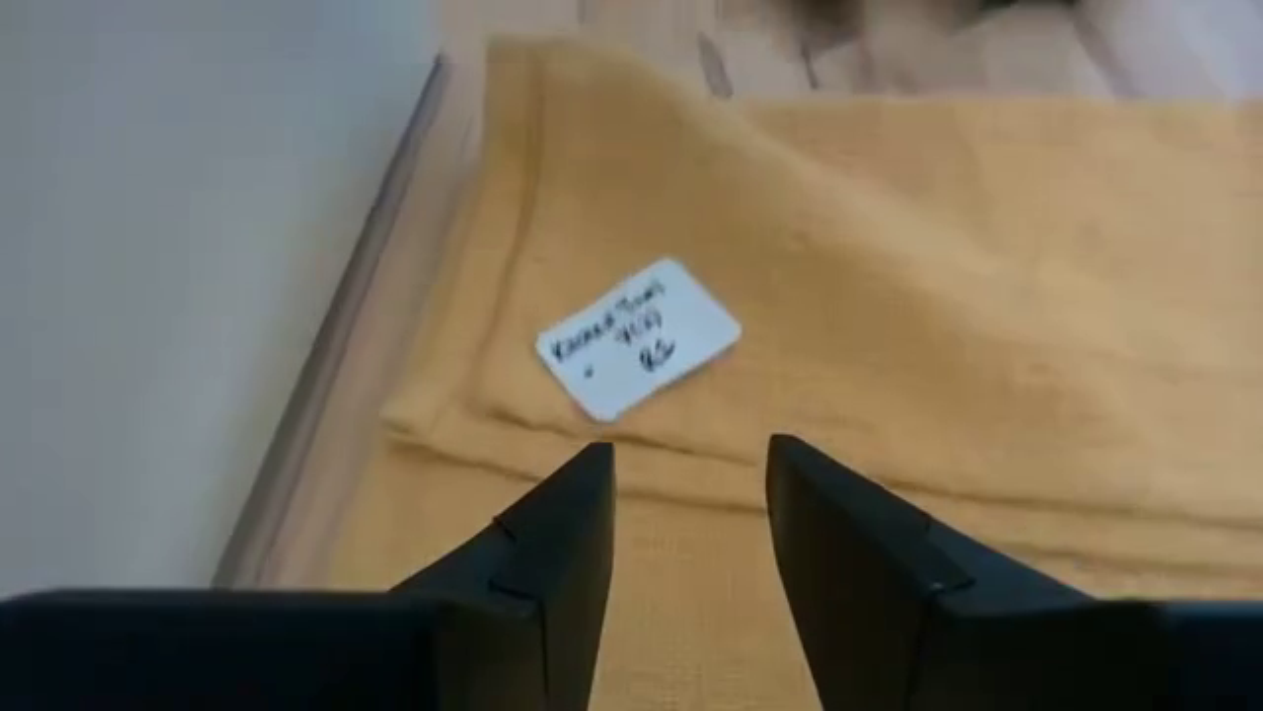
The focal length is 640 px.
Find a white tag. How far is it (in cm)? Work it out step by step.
Pixel: (640, 338)
Edge pixels: (562, 386), (708, 292)
Span in the image = sqrt((708 - 562)**2 + (386 - 292)**2) = 174 px
True span ~ 5.2 cm
Depth = focal length * true span / span in the image = 640 * 5.2 / 174 = 19.1 cm
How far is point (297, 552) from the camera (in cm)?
15.8
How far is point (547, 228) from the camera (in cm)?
20.4
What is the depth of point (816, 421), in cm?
17.0
